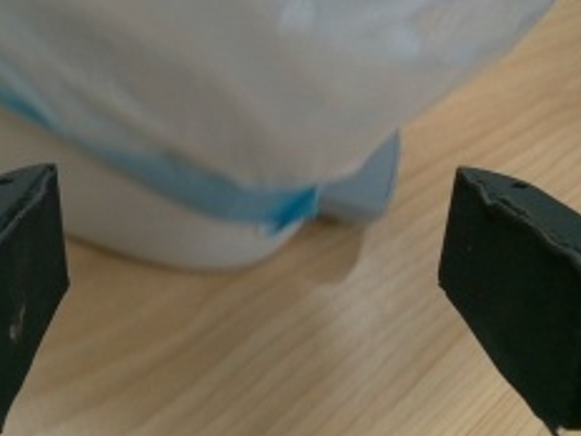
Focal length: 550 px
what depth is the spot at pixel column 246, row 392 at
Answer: 20 cm
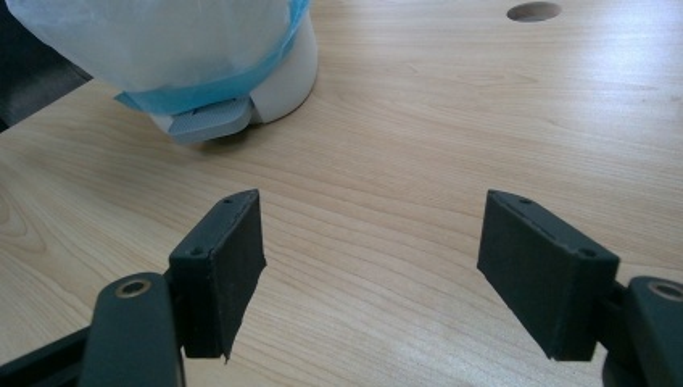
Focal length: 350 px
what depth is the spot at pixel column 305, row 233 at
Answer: 22 cm
